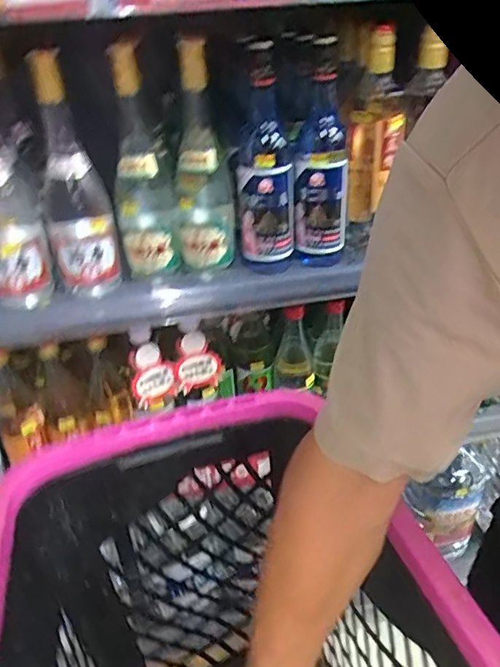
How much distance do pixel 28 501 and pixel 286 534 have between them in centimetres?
32.3

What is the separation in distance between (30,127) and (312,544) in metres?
0.667

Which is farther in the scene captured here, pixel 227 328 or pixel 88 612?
pixel 227 328

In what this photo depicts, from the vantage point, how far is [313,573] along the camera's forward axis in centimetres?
38.5

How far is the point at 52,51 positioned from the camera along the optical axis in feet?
1.718

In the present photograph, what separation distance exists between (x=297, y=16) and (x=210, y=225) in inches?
11.49

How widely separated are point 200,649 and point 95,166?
66.7cm

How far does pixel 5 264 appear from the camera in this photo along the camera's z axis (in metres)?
0.603

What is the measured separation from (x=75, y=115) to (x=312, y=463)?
17.48 inches

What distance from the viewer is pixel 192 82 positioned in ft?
1.895

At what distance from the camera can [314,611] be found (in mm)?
384

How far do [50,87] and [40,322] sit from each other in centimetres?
26.7

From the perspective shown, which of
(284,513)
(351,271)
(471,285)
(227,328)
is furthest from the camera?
(227,328)

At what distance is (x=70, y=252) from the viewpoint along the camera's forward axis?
61.8 centimetres

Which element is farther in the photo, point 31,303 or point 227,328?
point 227,328

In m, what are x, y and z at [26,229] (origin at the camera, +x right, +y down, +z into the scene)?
(-0.269, -0.125, 0.645)

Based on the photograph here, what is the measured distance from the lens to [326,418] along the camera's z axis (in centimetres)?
36.1

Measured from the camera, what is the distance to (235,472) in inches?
26.51

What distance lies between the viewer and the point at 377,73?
599 mm

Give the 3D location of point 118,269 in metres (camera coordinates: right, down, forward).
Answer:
(-0.162, -0.078, 0.657)

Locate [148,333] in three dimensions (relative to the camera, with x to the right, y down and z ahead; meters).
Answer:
(-0.137, 0.000, 0.722)

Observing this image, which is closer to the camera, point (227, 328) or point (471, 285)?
point (471, 285)

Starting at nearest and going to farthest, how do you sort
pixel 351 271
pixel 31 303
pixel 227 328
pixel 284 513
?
pixel 284 513 → pixel 31 303 → pixel 351 271 → pixel 227 328
